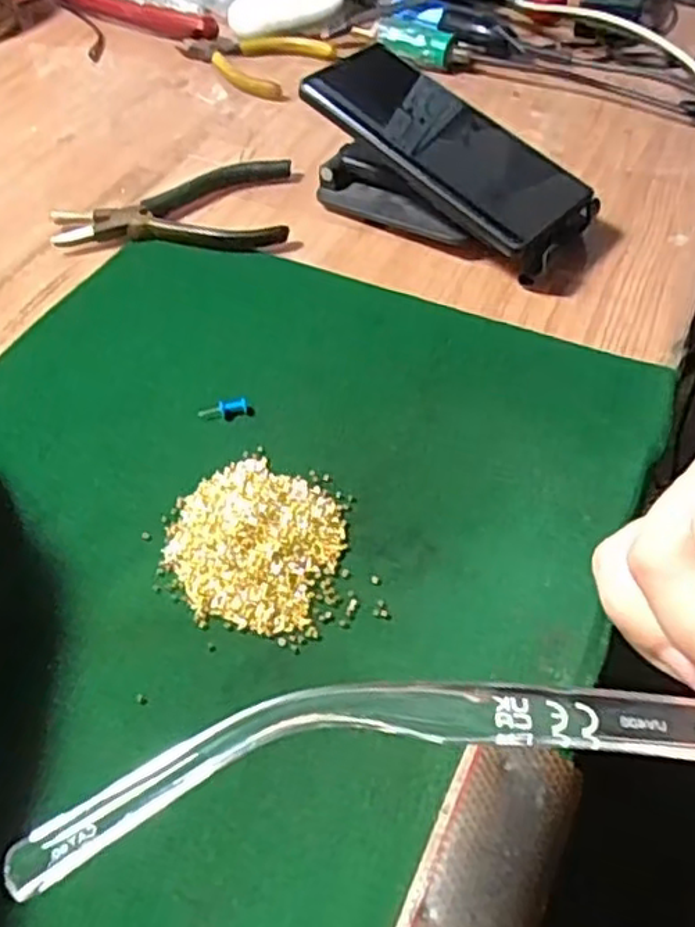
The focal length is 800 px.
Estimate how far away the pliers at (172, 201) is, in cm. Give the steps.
Edge pixels: (54, 225), (286, 225)
True size across the line of sight ≈ 14.1 cm
Size in the image = 286 - 54 = 232 px
Depth = focal length × true size / size in the image = 800 × 14.1 / 232 = 48.6 cm
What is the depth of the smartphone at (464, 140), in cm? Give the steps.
Edge pixels: (325, 67), (570, 237)
True size across the line of sight ≈ 16.4 cm
Size in the image = √((570 - 325)² + (237 - 67)²) = 298 px
Depth = focal length × true size / size in the image = 800 × 16.4 / 298 = 44.0 cm
